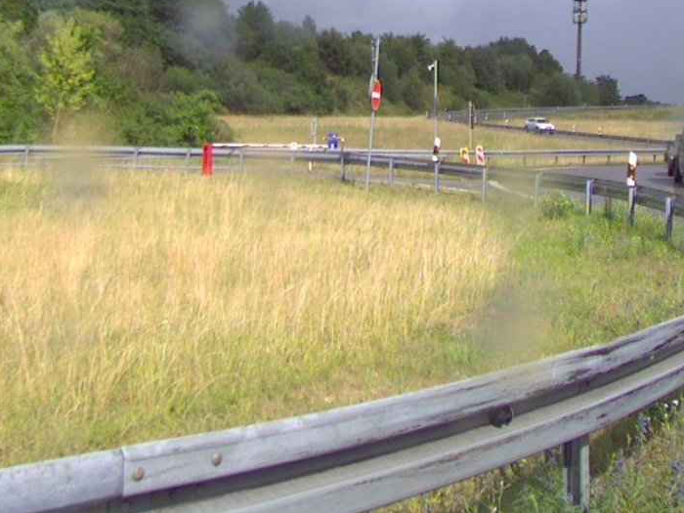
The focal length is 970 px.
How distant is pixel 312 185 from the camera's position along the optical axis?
84.1ft

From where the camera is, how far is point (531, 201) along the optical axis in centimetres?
2122

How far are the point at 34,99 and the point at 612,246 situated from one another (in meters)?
42.9

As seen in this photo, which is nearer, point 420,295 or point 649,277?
point 420,295

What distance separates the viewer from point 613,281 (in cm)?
1112

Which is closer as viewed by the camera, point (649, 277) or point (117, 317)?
point (117, 317)

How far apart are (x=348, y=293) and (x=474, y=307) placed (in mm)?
1254

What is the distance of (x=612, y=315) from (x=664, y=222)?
23.9 ft

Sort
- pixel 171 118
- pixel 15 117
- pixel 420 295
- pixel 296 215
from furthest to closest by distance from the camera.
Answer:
pixel 171 118 > pixel 15 117 > pixel 296 215 > pixel 420 295

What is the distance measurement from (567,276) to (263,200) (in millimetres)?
11438

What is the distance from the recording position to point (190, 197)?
23279 mm

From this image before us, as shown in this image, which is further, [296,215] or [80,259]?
[296,215]

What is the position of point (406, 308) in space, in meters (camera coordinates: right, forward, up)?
(0.63, 9.51, -0.47)

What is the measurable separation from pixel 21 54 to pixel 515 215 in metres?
38.4

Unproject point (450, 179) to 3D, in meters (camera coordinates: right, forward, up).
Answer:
(3.18, 28.47, 2.21)

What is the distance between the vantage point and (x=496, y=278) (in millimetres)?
10645

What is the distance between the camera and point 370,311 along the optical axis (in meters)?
9.09

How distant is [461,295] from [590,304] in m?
1.28

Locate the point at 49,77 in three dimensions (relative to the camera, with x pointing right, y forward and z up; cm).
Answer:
(-1475, 4787, 867)

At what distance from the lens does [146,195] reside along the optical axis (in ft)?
80.5

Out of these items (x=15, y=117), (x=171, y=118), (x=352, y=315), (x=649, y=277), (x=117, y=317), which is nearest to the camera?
(x=117, y=317)

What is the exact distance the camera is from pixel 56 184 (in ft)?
87.7

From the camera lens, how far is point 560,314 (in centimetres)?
915
